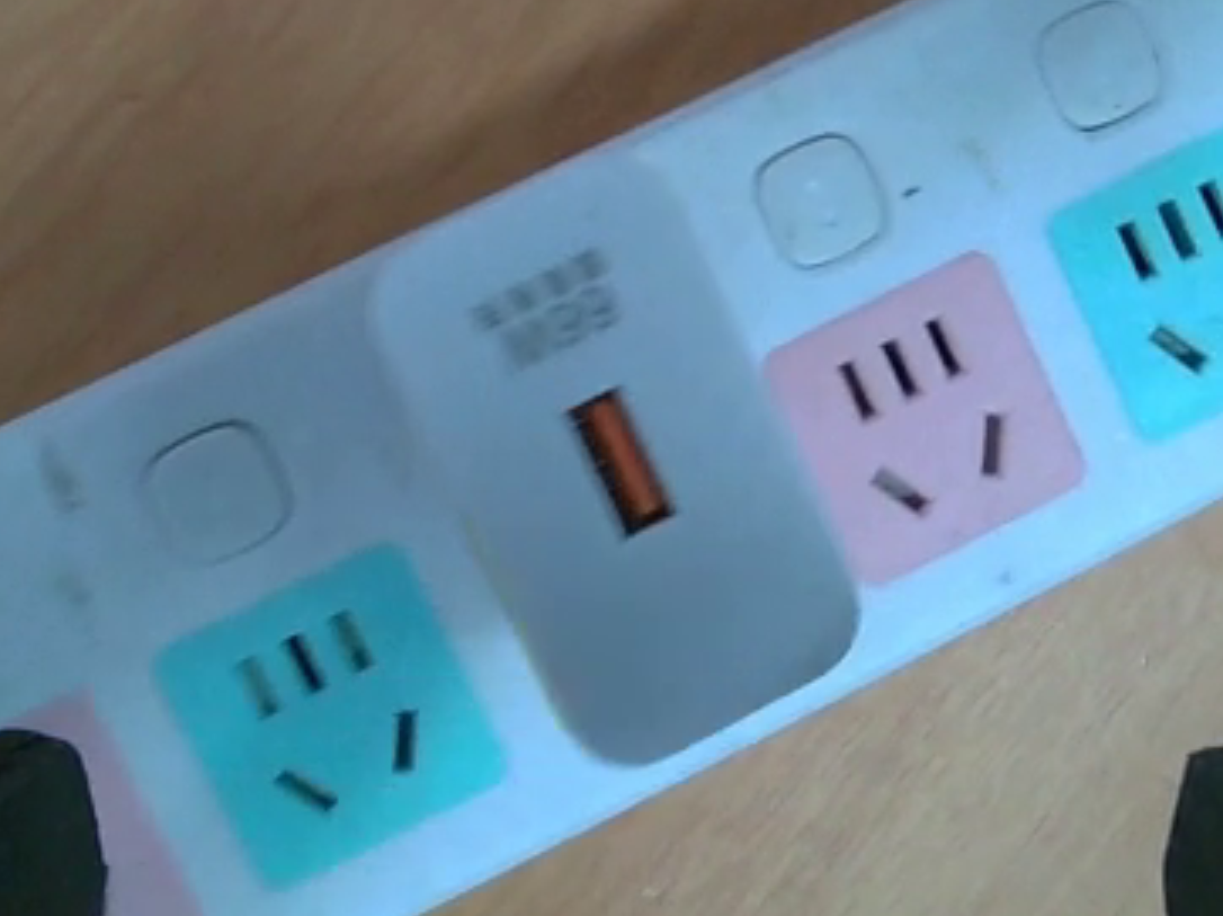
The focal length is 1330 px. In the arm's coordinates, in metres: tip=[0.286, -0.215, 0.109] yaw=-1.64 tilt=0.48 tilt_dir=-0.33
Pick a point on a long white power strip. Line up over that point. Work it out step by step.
Long white power strip: pixel (383, 586)
Spot straight below the gripper: (605, 735)
Offset right in the image ≈ -0.022 m
Offset up in the image ≈ 0.003 m
Image right, in the arm's axes = (cos(yaw), sin(yaw)) = (cos(-1.64), sin(-1.64)) = (-0.069, -0.998)
Image up, in the arm's axes = (-sin(yaw), cos(yaw)) = (0.998, -0.069)
Move = offset right × image right + offset up × image up = -0.022 × (-0.069, -0.998) + 0.003 × (0.998, -0.069) = (0.005, 0.022) m
Target = tip + move = (0.286, -0.215) + (0.005, 0.022) = (0.291, -0.193) m
Length of the move = √(0.005² + 0.022²) = 0.023 m
Lined up already (within 0.02 m)? 0.023 ≥ 0.02, so no
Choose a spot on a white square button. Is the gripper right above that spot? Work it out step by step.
White square button: pixel (819, 197)
Spot straight below the gripper: (605, 735)
Offset right in the image ≈ 0.032 m
Offset up in the image ≈ 0.052 m
Image right, in the arm's axes = (cos(yaw), sin(yaw)) = (cos(-1.64), sin(-1.64)) = (-0.069, -0.998)
Image up, in the arm's axes = (-sin(yaw), cos(yaw)) = (0.998, -0.069)
Move = offset right × image right + offset up × image up = 0.032 × (-0.069, -0.998) + 0.052 × (0.998, -0.069) = (0.050, -0.036) m
Target = tip + move = (0.286, -0.215) + (0.050, -0.036) = (0.336, -0.251) m
Length of the move = √(0.050² + (-0.036)²) = 0.062 m
Lined up (within 0.02 m)? 0.062 ≥ 0.02, so no
